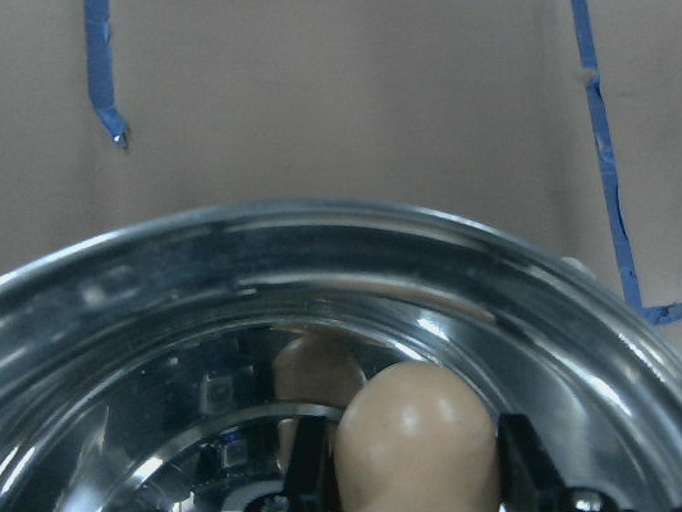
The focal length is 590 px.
Given the spot at pixel (471, 21) and the spot at pixel (32, 55), return the one farther from the camera.
Answer:
the spot at pixel (471, 21)
How far is the spot at pixel (39, 193) from me, looking through this camera?
Answer:
23.3 cm
Judging by depth only, is the spot at pixel (370, 396) nearer to the viewer than the spot at pixel (463, 196)?
Answer:
yes
More than 10 cm between the camera and the spot at pixel (550, 95)?
Answer:
yes
Looking at this photo, what's the depth of the spot at pixel (392, 461)?
Answer:
13.1 cm
